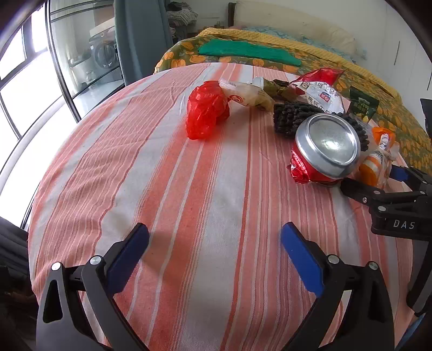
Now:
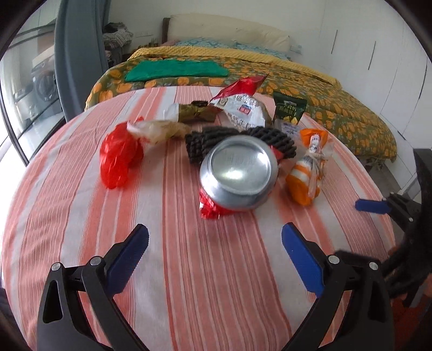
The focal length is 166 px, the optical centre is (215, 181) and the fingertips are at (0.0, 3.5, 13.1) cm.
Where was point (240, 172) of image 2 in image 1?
[332, 144]
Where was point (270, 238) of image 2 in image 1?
[340, 218]
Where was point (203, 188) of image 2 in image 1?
[299, 150]
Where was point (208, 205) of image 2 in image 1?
[299, 168]
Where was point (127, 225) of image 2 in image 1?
[207, 176]
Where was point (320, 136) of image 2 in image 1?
[389, 136]
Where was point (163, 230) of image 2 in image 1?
[246, 188]
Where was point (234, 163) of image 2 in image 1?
[326, 135]
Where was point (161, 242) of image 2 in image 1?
[242, 198]
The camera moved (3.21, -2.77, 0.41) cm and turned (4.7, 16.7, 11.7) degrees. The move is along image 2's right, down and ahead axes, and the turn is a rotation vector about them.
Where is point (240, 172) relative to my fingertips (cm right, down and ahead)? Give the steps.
Same point in image 1: (332, 144)
Lens distortion: too large to triangulate
Depth by eye ~ 12.2 cm
Right of the camera = (x - centre x) * depth / focal length = (240 - 215) * 12.2 / 166 = 1.8 cm
Down from the camera = (y - centre y) * depth / focal length = (172 - 181) * 12.2 / 166 = -0.7 cm
Offset = (right, down, depth) - fingertips = (1.8, -0.7, 12.2) - (0.0, 3.5, 13.1) = (1.8, -4.2, -0.9) cm
Would closing now pinch that exact spot? no
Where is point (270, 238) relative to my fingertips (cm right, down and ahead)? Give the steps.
Same point in image 1: (340, 218)
Lens distortion: too large to triangulate
Depth by eye ~ 13.8 cm
Right of the camera ~ 5.0 cm
Down from the camera ~ 5.2 cm
Offset = (right, down, depth) - fingertips = (5.0, 5.2, 13.8) - (0.0, 3.5, 13.1) = (5.0, 1.7, 0.7) cm
Would closing now pinch that exact spot? no
